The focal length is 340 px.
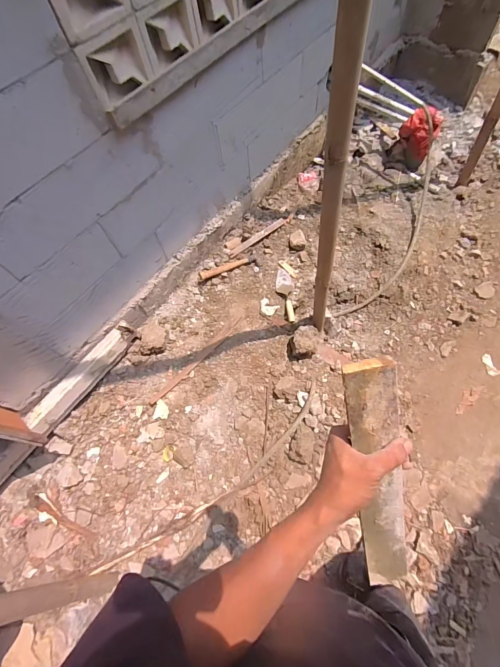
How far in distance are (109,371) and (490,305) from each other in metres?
1.758

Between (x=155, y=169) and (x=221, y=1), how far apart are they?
52.8cm

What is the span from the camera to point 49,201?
910mm

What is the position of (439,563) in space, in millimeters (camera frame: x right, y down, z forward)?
(642, 774, 1157)

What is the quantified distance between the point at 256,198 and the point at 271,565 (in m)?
1.646

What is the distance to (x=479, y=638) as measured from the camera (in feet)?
3.432

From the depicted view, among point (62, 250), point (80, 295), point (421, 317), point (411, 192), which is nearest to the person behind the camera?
point (62, 250)

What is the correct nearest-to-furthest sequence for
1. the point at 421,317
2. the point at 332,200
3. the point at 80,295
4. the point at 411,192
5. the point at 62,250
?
the point at 332,200 → the point at 62,250 → the point at 80,295 → the point at 421,317 → the point at 411,192

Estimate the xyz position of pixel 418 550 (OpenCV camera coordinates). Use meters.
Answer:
(0.577, 0.738, 1.167)

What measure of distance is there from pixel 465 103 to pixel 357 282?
1535mm

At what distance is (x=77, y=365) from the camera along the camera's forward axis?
4.278 ft

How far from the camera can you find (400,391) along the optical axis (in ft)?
4.719

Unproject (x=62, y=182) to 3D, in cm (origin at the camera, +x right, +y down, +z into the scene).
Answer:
(-51.4, -41.5, 90.9)

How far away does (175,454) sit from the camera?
4.404ft

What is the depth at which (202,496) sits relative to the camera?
1287mm

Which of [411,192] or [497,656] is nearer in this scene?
[497,656]

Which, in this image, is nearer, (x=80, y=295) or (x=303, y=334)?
(x=80, y=295)

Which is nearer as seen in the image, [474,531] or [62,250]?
[62,250]

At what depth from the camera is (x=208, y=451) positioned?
1348mm

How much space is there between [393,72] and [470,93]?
495mm

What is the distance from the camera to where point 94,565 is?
126.8 centimetres

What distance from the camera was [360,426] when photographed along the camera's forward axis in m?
0.381

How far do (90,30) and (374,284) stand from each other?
4.577 ft
